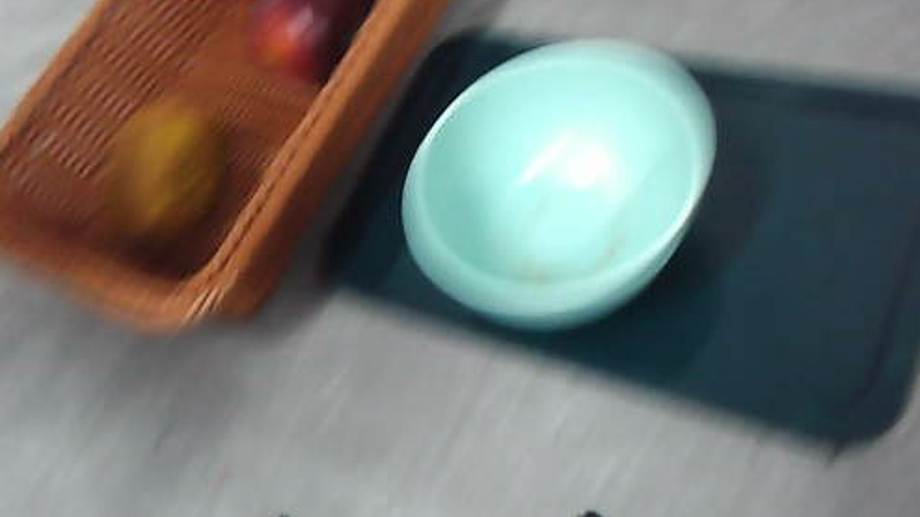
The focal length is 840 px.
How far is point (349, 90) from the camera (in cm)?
39.4
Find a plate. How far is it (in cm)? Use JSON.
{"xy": [827, 251], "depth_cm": 34.7}
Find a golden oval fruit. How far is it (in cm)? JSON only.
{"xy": [168, 164], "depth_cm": 43.4}
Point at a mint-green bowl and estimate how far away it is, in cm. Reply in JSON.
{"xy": [559, 181], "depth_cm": 39.2}
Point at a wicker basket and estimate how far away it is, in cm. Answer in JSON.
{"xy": [103, 179], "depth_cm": 49.4}
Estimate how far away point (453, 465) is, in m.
0.362
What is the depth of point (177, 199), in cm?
44.2
